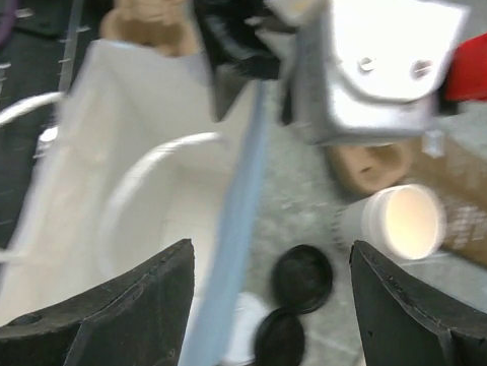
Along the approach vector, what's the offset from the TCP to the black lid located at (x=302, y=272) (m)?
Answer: Roughly 0.195 metres ahead of the tips.
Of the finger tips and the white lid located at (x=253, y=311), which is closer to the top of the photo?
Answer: The finger tips are closer to the top edge than the white lid located at (x=253, y=311).
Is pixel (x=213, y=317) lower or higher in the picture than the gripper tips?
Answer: In the picture, pixel (x=213, y=317) appears lower than the gripper tips.
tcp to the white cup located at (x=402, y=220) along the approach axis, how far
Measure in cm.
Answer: Still 20.1 centimetres.
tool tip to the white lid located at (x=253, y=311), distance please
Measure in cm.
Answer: Estimated at 37.2 centimetres.
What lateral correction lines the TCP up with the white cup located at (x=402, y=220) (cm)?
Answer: Approximately 13.9 centimetres to the right.
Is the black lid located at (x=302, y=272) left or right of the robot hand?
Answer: The black lid located at (x=302, y=272)? right.
